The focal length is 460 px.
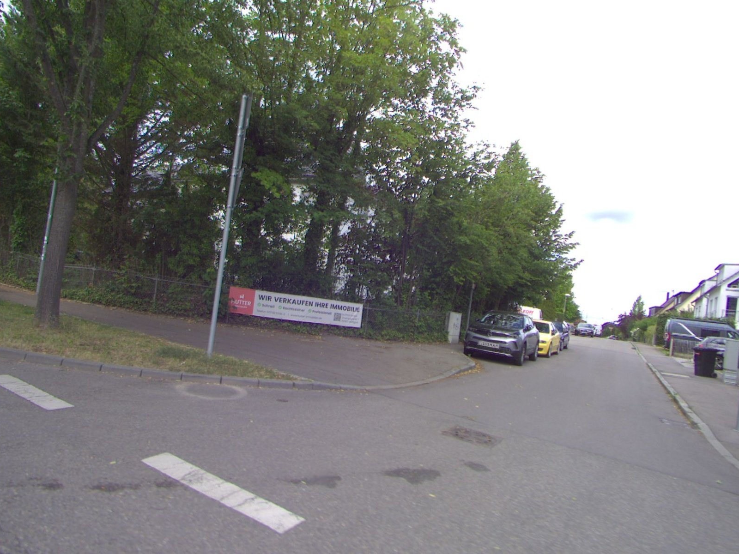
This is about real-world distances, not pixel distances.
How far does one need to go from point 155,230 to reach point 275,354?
27.7 feet

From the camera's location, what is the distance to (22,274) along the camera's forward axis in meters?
14.6

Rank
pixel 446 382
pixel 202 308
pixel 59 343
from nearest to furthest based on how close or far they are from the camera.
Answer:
1. pixel 59 343
2. pixel 446 382
3. pixel 202 308

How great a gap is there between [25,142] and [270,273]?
8.28m

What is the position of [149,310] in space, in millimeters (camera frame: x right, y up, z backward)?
(-6096, -879, -12463)

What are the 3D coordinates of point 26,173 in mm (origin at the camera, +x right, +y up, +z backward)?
(-11389, 3315, -14936)

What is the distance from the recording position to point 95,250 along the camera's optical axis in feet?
48.6

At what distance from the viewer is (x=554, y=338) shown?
18834 mm

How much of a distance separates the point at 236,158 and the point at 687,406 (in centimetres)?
1030

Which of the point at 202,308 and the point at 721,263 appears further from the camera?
the point at 721,263

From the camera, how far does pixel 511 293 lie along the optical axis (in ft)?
74.0

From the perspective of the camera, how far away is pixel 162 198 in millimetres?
13438

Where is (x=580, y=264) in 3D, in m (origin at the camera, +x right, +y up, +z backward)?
(9.34, 0.52, -20.45)

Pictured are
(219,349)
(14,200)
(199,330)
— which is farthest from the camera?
(14,200)

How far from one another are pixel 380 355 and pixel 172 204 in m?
7.30

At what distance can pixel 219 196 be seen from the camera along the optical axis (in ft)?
40.5

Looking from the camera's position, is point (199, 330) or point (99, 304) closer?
point (199, 330)

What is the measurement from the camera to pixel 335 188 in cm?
1257

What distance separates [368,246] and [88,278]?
8.36 m

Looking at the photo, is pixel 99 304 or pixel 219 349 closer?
pixel 219 349

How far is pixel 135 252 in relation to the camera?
1470 centimetres

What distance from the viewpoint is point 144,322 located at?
35.4 ft

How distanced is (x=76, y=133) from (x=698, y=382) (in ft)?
58.5
